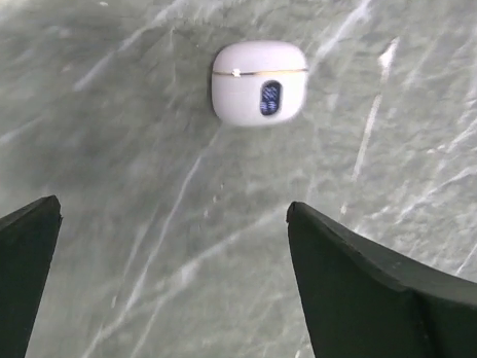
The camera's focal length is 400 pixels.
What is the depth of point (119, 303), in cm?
24.1
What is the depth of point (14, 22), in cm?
17.7
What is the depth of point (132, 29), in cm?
19.6
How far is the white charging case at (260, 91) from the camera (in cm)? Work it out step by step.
Real size ~ 4.3 cm
Edges: (260, 41), (260, 124)
Size in pixels = 124 - 41 = 83 px
Distance = focal length * real size / size in pixels = 400 * 4.3 / 83 = 20.7 cm
